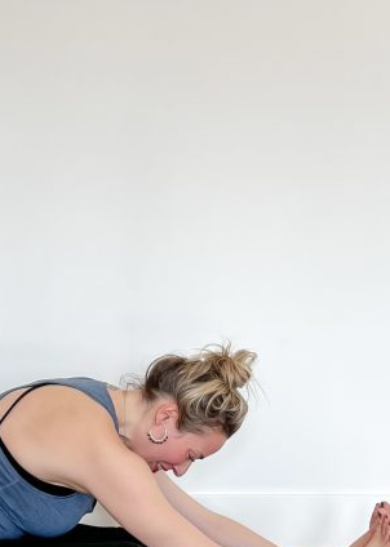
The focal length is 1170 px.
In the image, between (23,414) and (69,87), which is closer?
(23,414)

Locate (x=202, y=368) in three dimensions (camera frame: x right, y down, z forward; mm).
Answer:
(14, 192, 2370)

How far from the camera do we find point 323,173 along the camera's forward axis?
344 cm

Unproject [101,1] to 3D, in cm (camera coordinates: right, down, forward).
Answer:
(-27, -79, 341)

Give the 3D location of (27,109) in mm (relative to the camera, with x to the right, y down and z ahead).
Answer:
(-489, -481, 3396)

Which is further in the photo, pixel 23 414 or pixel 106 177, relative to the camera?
pixel 106 177

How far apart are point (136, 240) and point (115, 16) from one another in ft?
2.16

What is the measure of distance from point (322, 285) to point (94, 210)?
2.29 feet

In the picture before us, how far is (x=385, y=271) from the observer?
345 cm

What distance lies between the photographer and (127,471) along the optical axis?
7.39 feet

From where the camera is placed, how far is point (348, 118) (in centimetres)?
345

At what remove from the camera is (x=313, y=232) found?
344 centimetres

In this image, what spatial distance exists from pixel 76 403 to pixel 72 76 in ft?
4.41

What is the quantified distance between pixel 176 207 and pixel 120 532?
107cm

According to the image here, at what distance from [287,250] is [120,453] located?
1301 millimetres

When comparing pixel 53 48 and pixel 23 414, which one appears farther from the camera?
pixel 53 48

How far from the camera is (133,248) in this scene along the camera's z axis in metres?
3.40

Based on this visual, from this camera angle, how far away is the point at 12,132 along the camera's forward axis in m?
3.40

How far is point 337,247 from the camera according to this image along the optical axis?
11.3 feet

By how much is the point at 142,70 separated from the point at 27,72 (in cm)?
34

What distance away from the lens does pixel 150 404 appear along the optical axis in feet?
7.99
